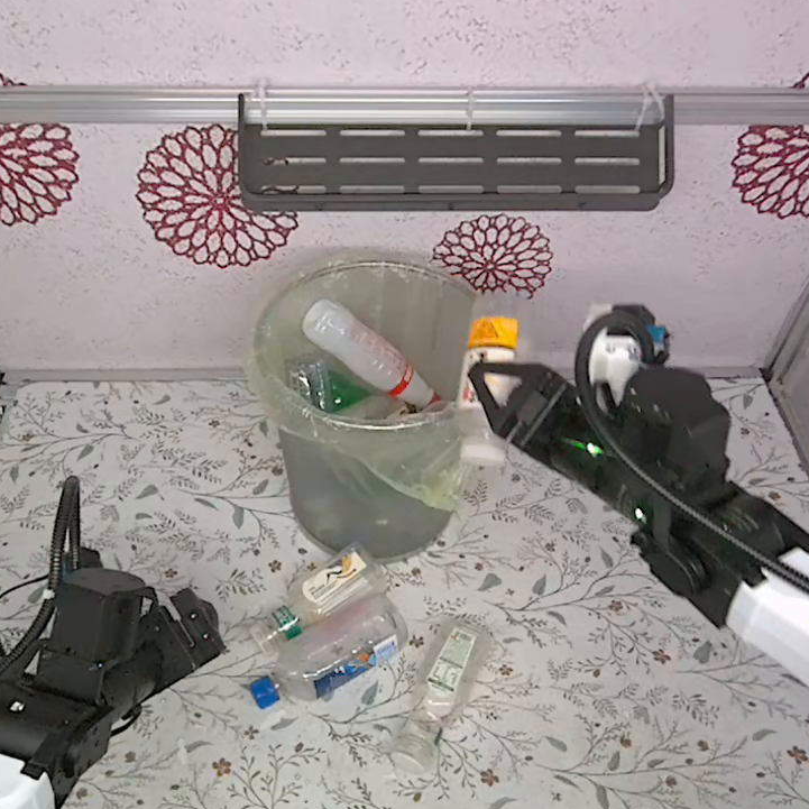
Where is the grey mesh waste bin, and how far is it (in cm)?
(354, 511), 103.3 cm
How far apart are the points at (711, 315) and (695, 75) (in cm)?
38.5
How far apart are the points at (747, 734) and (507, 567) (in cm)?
31.2
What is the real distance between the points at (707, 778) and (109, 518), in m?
0.756
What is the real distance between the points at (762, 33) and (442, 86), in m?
0.347
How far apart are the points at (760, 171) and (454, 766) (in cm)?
80.6
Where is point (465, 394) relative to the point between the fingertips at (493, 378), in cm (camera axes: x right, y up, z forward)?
-2.8, -1.5, -2.0
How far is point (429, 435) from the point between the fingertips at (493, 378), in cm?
9.4
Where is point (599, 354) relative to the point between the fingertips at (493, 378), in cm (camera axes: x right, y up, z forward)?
7.1, 1.2, -8.0
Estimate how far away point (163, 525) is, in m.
1.066
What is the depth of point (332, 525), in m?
1.031
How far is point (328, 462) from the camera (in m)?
0.905
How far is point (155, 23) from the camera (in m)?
0.890
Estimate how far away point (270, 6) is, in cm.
88.1
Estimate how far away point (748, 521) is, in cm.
55.7
